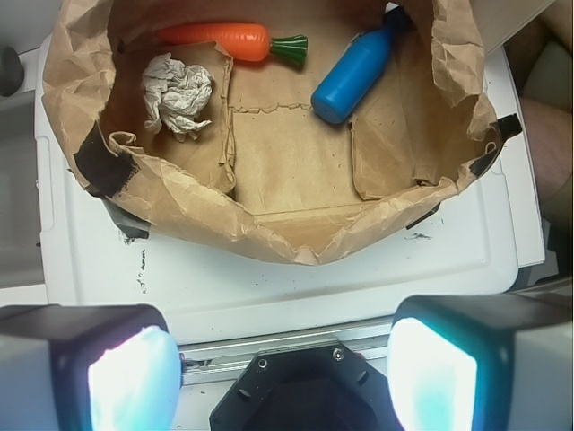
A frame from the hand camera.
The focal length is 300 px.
Q1. Give the depth of point column 218, row 332 relative to the camera. In inches, please. Tell me briefly.
A1. The camera is 9.6in from point column 218, row 332.

Q2. Give the depth of point column 285, row 348 relative to the camera. In inches, please. Tell me briefly.
A2. The camera is 9.4in from point column 285, row 348.

Q3. Give the depth of point column 390, row 89 relative to the camera. In inches, please. Tell me briefly.
A3. The camera is 10.3in from point column 390, row 89.

Q4. Give the depth of point column 338, row 192 relative to the camera. In inches, please. Tell me briefly.
A4. The camera is 10.1in from point column 338, row 192.

Q5. Give the depth of point column 442, row 183 relative to the camera. In inches, please. Tell me briefly.
A5. The camera is 5.4in from point column 442, row 183.

Q6. Give the depth of point column 562, row 71 relative to the camera. In inches, please. Tell me briefly.
A6. The camera is 17.4in from point column 562, row 71.

Q7. Quick one: depth of point column 271, row 312 (inches)? Tell me briefly.
A7. The camera is 9.7in from point column 271, row 312.

